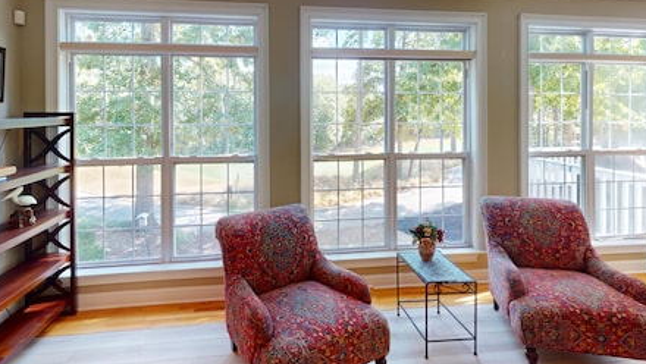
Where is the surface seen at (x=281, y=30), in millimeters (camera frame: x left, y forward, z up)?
(358, 3218, 1289)

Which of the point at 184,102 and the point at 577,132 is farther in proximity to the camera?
the point at 577,132

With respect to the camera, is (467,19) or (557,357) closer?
(557,357)

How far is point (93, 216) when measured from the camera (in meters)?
3.18

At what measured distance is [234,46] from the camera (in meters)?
3.17

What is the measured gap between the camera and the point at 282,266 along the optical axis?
261cm

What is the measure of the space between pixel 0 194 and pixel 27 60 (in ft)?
3.42

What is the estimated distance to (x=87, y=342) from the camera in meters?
2.64

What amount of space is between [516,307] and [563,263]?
0.73m

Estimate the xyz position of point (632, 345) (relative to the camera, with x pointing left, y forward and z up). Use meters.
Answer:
(-1.69, 2.37, -0.89)

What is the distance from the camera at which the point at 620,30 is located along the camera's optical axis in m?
3.86

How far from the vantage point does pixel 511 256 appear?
120 inches

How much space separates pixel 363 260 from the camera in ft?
11.6

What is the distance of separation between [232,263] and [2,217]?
170cm

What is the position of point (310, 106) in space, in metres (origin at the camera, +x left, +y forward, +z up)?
(0.11, 3.35, 0.66)

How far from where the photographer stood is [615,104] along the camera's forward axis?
13.1 ft

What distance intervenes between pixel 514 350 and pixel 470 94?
2130 millimetres

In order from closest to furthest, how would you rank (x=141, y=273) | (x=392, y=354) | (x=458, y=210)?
(x=392, y=354) → (x=141, y=273) → (x=458, y=210)

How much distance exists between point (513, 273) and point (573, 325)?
39 cm

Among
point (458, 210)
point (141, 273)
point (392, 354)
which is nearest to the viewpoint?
point (392, 354)

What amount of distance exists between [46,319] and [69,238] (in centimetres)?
60

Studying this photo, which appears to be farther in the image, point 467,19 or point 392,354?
point 467,19

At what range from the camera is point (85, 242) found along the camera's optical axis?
10.4ft
